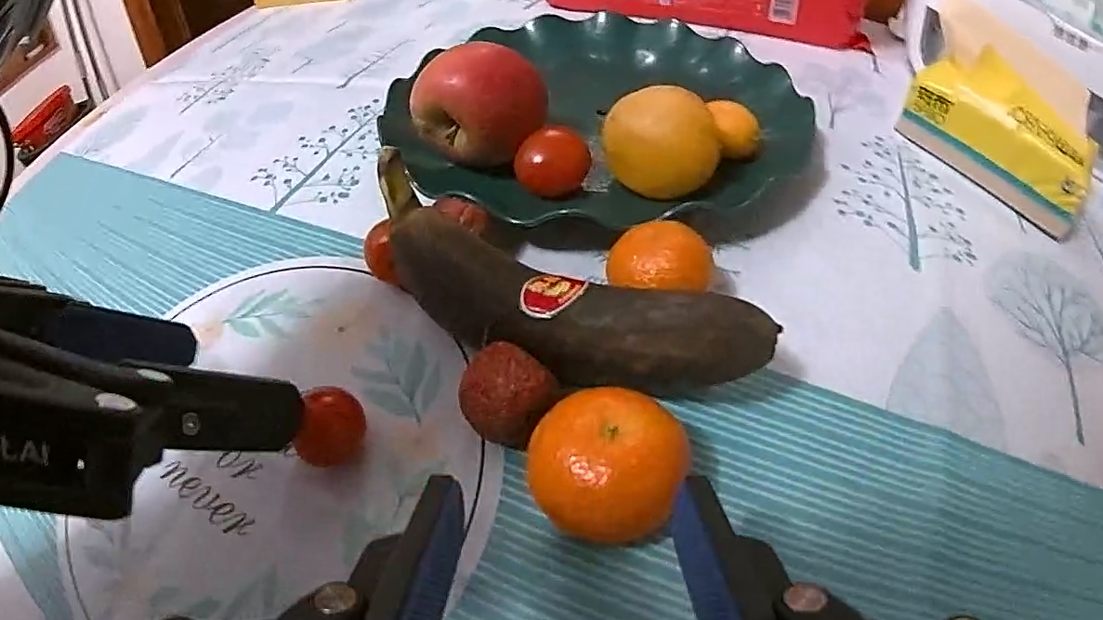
Tell me which is smaller in real life, the small red tomato near <552, 164> or the reddish apple near <479, 98>.
The small red tomato.
Which horizontal direction in the frame leads the yellow tissue pack near <975, 111> to the reddish apple near <479, 98>?
Left.
Which direction, right or left, gets the small red tomato near <552, 164> over to the yellow tissue pack near <975, 111>?
Right.
